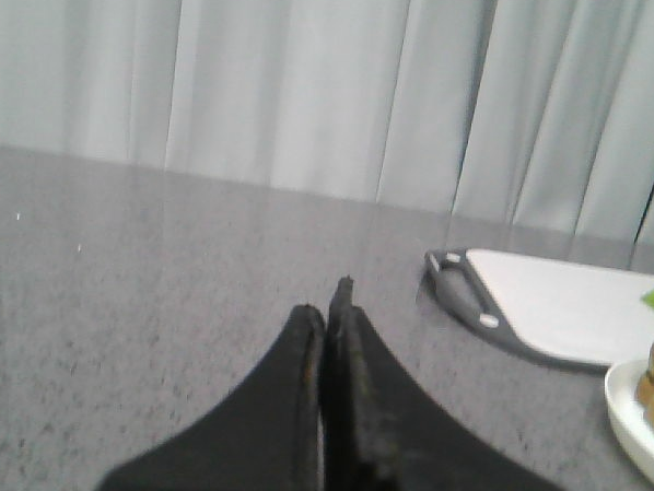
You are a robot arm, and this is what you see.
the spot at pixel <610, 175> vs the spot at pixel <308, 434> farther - The spot at pixel <610, 175>
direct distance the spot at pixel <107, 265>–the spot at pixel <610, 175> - 691 millimetres
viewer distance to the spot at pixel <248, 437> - 69 millimetres
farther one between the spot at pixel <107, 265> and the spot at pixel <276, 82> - The spot at pixel <276, 82>
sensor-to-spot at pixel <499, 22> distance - 708 millimetres
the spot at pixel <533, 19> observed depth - 707 millimetres
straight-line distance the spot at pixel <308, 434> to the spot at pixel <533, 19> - 763 millimetres
